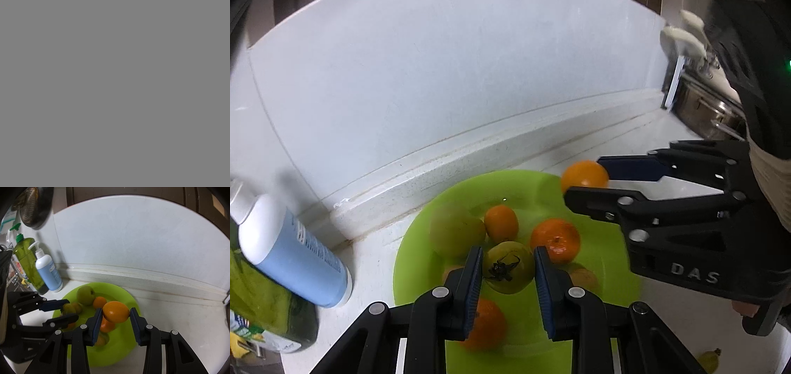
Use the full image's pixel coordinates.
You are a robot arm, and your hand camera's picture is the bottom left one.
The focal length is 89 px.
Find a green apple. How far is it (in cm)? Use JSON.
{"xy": [85, 295], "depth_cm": 19.7}
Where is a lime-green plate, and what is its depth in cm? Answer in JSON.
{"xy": [129, 300], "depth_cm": 21.3}
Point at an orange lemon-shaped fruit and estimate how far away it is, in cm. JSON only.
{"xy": [116, 311], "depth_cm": 11.1}
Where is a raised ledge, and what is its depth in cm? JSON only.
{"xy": [143, 276], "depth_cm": 23.3}
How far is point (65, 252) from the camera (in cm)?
24.2
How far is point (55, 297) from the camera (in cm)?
24.9
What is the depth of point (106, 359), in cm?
12.2
